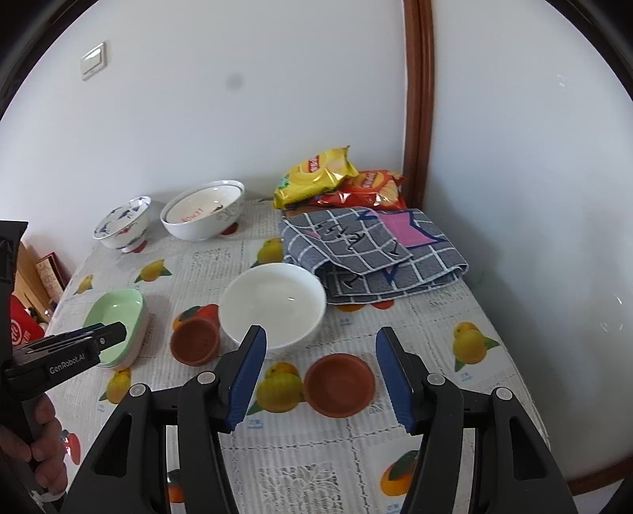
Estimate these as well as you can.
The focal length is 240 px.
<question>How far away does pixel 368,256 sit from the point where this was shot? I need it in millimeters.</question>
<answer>356</answer>
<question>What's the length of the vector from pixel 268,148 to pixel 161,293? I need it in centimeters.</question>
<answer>40.5</answer>
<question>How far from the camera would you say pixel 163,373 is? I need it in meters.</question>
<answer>0.252</answer>
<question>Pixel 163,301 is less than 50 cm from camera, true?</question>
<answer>Yes.</answer>
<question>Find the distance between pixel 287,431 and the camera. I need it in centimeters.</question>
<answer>21.0</answer>
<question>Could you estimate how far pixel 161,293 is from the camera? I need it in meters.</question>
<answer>0.356</answer>
